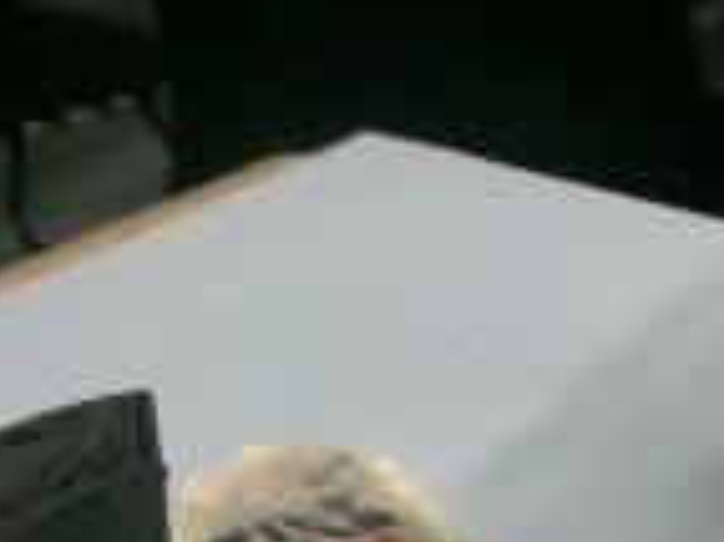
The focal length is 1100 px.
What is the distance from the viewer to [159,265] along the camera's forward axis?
57.8 centimetres

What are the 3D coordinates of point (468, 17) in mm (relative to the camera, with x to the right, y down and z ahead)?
(141, -320, 1450)

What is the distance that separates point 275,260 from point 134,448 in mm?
493

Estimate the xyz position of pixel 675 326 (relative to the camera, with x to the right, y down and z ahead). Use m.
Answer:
(0.146, 0.025, 0.501)

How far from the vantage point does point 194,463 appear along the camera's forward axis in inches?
16.62

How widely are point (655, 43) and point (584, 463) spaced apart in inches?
38.22

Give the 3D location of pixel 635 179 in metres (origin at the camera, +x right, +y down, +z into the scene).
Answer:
(0.340, -0.115, 1.356)

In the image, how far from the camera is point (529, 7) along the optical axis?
1.385 meters

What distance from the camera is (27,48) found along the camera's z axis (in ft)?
8.441

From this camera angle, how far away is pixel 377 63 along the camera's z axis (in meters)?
1.569

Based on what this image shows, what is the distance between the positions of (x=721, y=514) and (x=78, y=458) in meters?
0.334

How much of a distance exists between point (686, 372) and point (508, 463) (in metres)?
0.106

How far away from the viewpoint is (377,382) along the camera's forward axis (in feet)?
1.539

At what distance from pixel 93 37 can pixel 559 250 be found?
138.7 cm

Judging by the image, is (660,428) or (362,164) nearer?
(660,428)

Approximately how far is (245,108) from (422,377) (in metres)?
1.235

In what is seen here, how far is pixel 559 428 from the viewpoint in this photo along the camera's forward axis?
430 millimetres

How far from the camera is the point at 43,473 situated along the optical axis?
8.1cm

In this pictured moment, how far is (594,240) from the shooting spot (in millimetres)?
594
